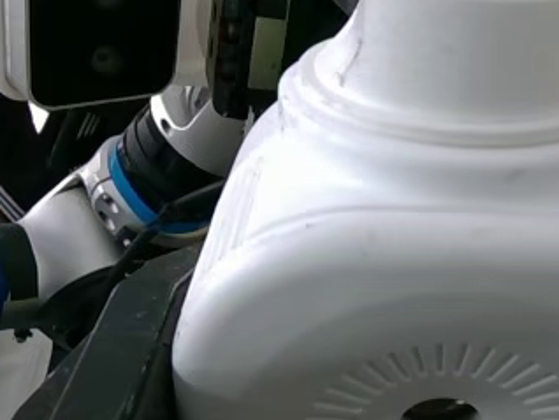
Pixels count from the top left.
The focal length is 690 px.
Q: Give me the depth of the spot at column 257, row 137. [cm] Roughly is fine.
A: 8
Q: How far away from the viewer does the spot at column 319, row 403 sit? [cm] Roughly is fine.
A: 7
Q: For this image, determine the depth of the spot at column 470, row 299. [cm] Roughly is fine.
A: 6
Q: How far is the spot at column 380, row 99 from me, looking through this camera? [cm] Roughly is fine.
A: 6
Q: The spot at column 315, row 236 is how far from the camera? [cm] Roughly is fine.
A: 6
